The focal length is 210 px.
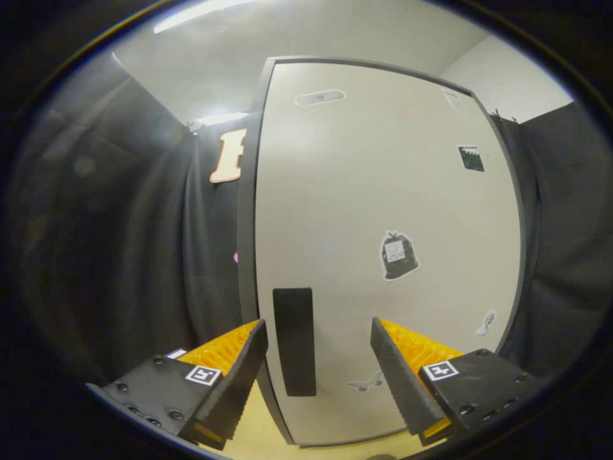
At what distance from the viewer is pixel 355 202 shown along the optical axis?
6.45 inches

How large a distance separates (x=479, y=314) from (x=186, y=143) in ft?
3.39

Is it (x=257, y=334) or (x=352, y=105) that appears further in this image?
(x=352, y=105)

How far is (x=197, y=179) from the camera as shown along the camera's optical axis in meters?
0.68

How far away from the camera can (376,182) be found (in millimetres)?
165

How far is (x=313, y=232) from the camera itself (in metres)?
0.16

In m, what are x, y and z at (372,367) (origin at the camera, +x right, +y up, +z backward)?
(0.059, -0.148, -0.148)

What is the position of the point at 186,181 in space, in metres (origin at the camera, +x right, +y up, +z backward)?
(-0.466, 0.218, -0.693)

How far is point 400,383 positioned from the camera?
0.212ft

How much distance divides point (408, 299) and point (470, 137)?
8.76 inches

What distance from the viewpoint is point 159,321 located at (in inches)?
21.40

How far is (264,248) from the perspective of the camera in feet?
0.54

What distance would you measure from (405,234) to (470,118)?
21.8cm

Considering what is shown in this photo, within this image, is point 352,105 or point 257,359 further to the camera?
point 352,105

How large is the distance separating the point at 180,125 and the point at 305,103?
2.691 feet

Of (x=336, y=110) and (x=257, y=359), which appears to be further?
(x=336, y=110)

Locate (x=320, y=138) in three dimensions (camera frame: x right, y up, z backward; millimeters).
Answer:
(12, 94, -172)

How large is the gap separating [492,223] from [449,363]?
18.3 cm

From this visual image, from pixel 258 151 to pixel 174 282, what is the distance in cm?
68.0

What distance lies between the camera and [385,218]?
16.1cm

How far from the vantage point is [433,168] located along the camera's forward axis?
16.4 centimetres
